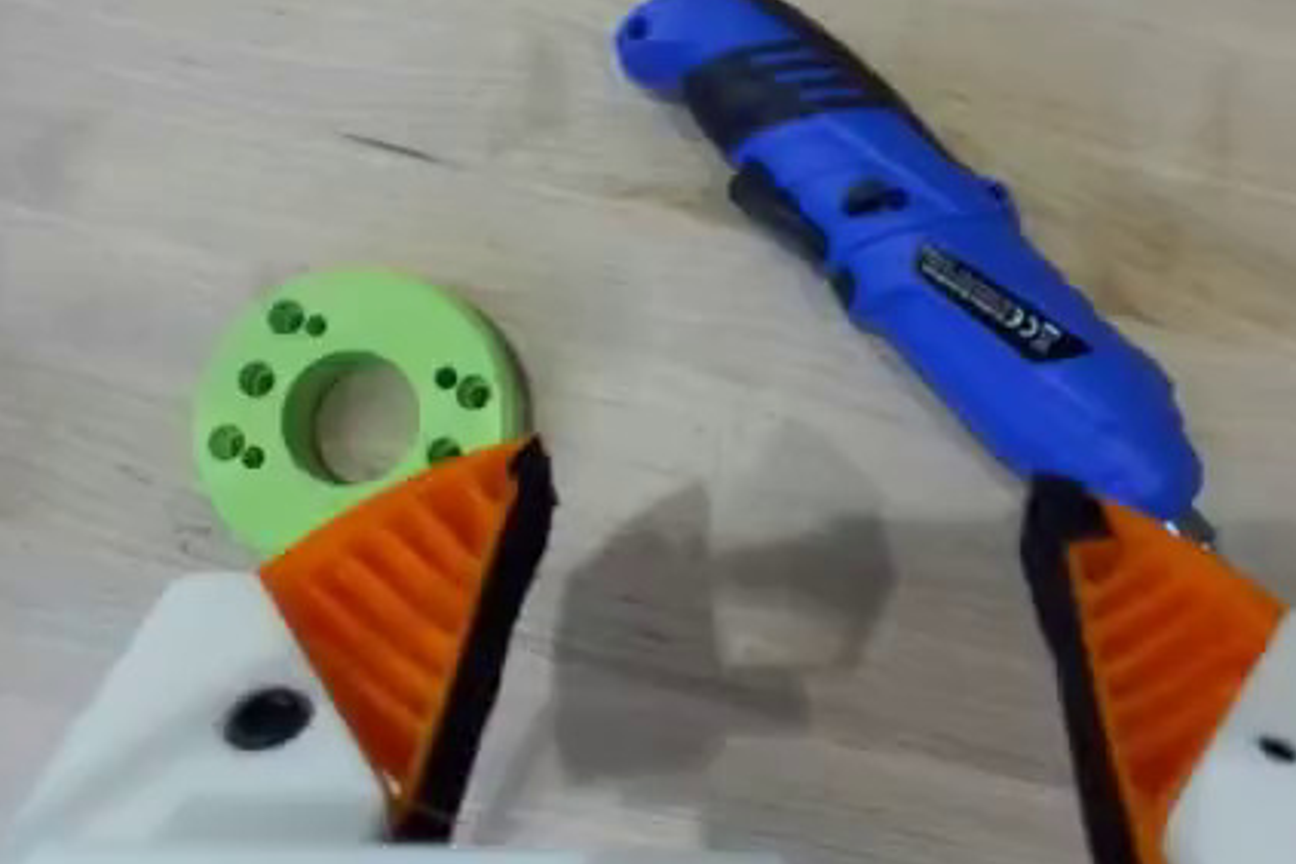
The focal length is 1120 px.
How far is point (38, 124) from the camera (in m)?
0.34
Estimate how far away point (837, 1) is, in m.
0.35
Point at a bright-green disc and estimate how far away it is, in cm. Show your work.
Position in the image: (344, 320)
Endpoints: (197, 459), (484, 319)
Span in the image = √((484 - 197)² + (459 - 319)²) = 319 px
True span ≈ 8.7 cm
Depth = focal length × true span / span in the image = 1120 × 8.7 / 319 = 30.5 cm
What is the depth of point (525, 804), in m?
0.31
